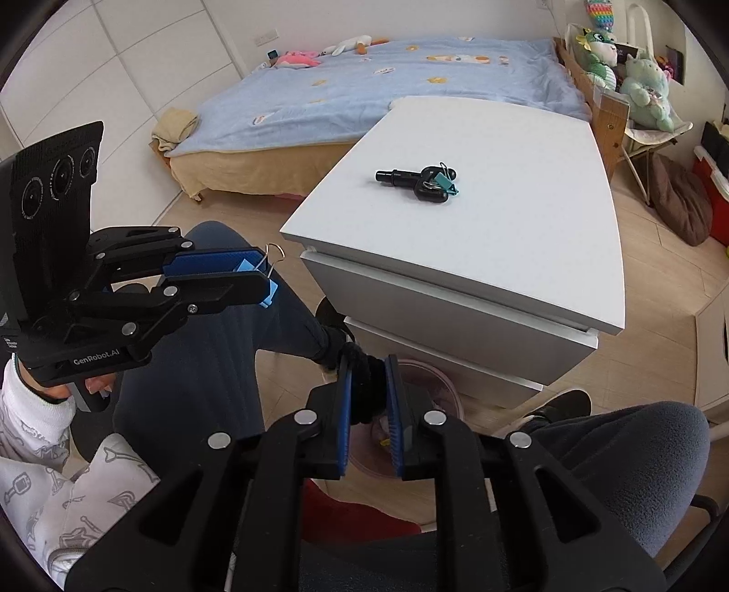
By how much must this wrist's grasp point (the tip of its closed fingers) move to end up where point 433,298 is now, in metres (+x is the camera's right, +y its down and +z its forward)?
(0.066, -0.033, 0.134)

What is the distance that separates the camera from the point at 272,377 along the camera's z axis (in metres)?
0.75

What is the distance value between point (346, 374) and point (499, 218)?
8.12 inches

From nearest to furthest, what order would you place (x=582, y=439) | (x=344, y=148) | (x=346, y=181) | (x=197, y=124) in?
(x=582, y=439) < (x=346, y=181) < (x=344, y=148) < (x=197, y=124)

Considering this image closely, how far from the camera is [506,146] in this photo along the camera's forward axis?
0.934 feet

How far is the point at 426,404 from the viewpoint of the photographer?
90 mm

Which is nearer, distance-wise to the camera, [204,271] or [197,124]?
[204,271]

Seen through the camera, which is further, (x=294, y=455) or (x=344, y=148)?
(x=344, y=148)

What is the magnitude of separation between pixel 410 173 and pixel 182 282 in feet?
0.79

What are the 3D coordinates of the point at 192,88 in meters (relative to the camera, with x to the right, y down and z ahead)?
(-1.336, -1.608, 1.416)

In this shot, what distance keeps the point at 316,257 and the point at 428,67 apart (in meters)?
0.98

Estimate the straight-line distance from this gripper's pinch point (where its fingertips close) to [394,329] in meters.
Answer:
0.28

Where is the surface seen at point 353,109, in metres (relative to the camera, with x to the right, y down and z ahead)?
(-0.028, -0.465, 0.593)

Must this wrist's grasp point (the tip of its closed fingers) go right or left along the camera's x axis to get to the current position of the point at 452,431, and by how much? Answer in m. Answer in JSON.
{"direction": "right", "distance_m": 0.025}

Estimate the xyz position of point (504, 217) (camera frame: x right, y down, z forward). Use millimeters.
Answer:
(129, -72, 229)

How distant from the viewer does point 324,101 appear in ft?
2.19

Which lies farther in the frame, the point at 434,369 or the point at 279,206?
the point at 279,206

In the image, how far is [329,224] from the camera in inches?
11.16

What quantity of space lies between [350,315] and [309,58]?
5.859 feet

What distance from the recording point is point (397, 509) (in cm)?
49.2

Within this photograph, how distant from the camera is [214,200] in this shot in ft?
4.72

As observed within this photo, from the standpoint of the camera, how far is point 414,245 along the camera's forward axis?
0.782ft

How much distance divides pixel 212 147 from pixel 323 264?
987 millimetres

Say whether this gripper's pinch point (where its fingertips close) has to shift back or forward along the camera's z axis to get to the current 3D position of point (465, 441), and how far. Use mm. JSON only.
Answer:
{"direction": "back", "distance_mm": 61}

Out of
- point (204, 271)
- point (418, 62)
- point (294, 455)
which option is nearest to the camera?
point (294, 455)

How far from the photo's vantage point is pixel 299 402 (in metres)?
0.69

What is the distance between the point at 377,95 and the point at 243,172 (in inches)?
23.71
